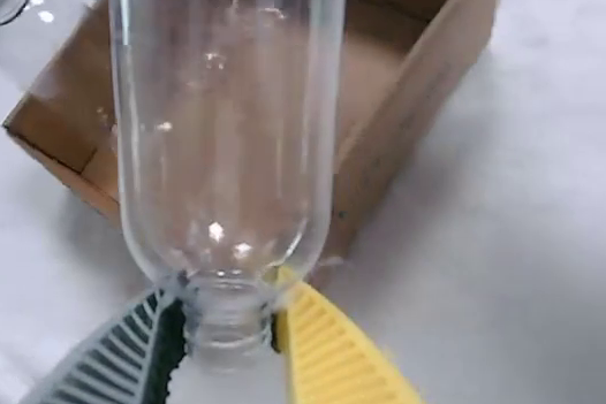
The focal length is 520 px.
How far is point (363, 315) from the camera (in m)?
0.210
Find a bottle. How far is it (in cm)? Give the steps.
Location: (33, 17)
Edges: (15, 82), (86, 6)
Size in pixels = √((86 − 15)² + (82 − 6)²) = 104 px
Physical size ≈ 4.3 cm
Distance = focal length × physical size ÷ size in pixels = 520 × 4.3 ÷ 104 = 21.5 cm
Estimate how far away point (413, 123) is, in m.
0.210
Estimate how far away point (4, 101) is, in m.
0.358
